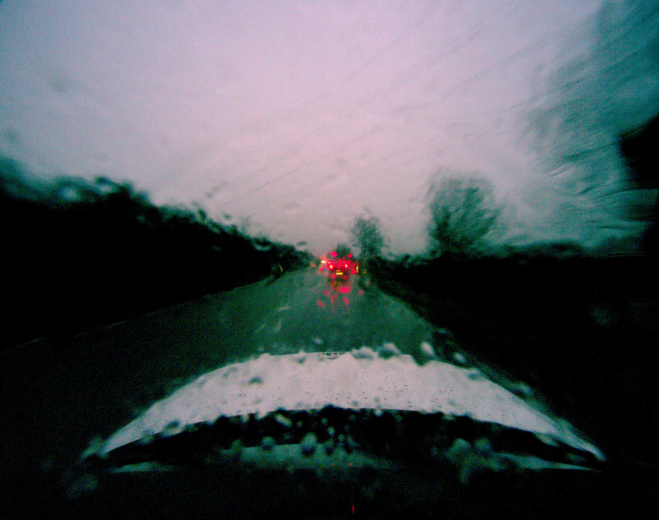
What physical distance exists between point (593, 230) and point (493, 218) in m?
5.88

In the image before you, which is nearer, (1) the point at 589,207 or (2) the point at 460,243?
(1) the point at 589,207

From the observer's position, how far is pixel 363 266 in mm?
29127

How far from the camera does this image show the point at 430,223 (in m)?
16.6

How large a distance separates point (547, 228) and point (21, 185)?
21482mm

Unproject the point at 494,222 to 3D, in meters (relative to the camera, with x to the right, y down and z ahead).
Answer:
(8.59, -1.90, 13.17)

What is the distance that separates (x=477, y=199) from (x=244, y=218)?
958 inches

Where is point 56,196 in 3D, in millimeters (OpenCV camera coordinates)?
(-14410, -3174, 12789)

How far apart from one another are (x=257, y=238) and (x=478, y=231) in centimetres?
2983

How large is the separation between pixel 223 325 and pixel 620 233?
31.9 feet

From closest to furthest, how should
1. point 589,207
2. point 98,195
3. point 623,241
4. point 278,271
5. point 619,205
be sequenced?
1. point 623,241
2. point 619,205
3. point 589,207
4. point 98,195
5. point 278,271

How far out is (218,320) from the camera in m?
6.42

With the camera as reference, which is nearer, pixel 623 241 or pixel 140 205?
pixel 623 241

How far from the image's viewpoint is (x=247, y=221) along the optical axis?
1177 inches

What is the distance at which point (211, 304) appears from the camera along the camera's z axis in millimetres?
9195

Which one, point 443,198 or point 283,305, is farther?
point 443,198

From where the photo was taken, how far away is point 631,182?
5.87 metres

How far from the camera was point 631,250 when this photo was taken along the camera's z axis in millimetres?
5304

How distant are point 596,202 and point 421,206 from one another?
10751mm

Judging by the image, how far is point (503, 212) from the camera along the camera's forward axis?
14.8m

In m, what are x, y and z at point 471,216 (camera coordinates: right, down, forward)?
(7.98, -2.39, 14.32)

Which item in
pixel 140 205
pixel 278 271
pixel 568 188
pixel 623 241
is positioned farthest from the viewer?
pixel 278 271

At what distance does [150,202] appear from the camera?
46.7 ft
